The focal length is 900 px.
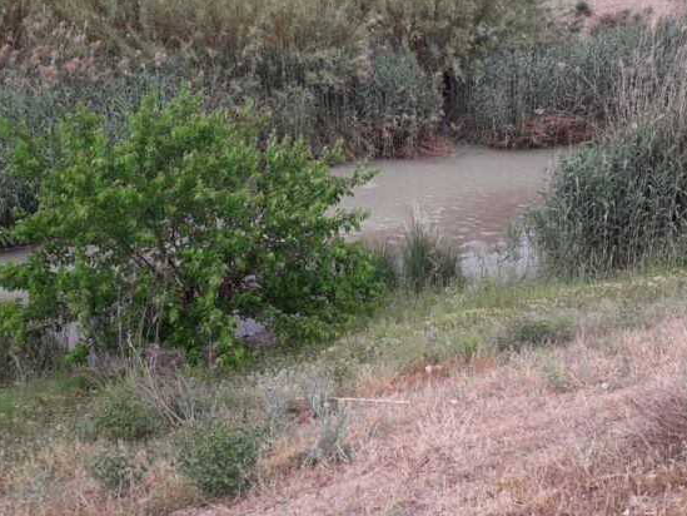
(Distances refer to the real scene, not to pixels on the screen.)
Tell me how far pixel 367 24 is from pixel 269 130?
335cm

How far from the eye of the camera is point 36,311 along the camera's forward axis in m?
7.45

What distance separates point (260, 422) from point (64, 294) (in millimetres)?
2961

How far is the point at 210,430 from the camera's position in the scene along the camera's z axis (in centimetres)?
463

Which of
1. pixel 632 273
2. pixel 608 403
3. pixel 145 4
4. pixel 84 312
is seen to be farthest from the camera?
pixel 145 4

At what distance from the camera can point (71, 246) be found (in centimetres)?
774

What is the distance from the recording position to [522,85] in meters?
15.7

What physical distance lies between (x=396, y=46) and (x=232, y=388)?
38.4 feet

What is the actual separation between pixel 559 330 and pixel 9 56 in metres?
10.4

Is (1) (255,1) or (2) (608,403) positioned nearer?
(2) (608,403)

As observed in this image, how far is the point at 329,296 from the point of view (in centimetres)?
805

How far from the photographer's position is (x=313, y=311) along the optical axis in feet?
25.7

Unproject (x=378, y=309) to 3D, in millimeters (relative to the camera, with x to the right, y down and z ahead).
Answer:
(325, 479, 8292)

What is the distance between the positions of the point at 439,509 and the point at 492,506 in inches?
9.5

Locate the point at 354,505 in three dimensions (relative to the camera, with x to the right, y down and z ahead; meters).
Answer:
(0.05, 1.08, 3.95)

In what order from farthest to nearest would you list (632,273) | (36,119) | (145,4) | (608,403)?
(145,4) → (36,119) → (632,273) → (608,403)

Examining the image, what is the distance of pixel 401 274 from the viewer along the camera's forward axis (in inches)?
365

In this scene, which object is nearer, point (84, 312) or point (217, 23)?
point (84, 312)

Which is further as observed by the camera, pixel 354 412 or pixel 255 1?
pixel 255 1

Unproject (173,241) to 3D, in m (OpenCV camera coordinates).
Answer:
(-1.42, -0.14, 7.65)

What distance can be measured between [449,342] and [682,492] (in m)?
2.97

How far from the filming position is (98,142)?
7396 millimetres

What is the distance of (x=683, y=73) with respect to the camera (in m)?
9.45
